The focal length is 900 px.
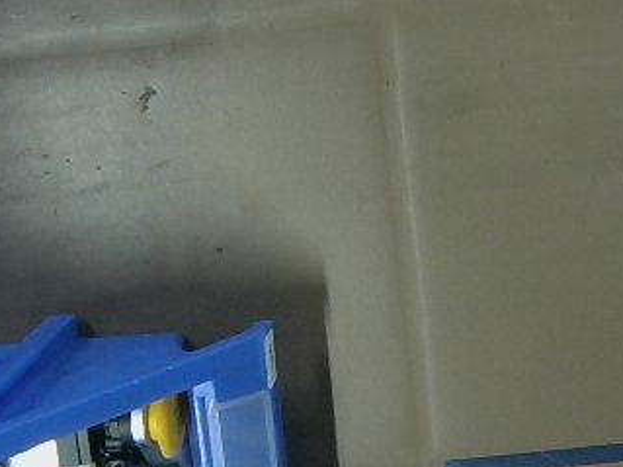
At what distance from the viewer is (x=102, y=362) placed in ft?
1.442

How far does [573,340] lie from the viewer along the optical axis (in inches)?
17.79

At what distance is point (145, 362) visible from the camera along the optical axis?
17.25 inches

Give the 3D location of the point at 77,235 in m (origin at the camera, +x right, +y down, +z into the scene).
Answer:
(-0.115, 0.000, 0.461)

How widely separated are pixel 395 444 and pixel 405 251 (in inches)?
4.07

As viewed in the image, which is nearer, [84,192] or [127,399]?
[127,399]

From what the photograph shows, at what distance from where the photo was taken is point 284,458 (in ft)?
1.491

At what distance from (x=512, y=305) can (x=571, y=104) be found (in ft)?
0.343

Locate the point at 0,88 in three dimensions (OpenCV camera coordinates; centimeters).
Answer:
(-14.9, -7.0, 44.6)

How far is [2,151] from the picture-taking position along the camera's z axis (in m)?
0.454

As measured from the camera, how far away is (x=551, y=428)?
0.465 m

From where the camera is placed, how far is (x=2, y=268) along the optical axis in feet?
1.541

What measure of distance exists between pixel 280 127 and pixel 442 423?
0.173 meters

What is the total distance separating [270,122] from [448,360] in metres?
0.150

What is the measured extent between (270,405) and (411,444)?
94 mm

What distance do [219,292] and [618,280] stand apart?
199 millimetres

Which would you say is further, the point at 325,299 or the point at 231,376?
the point at 325,299

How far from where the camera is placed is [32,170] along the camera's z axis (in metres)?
0.455

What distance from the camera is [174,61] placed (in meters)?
0.434

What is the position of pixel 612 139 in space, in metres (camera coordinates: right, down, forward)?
(0.145, -0.045, 0.424)
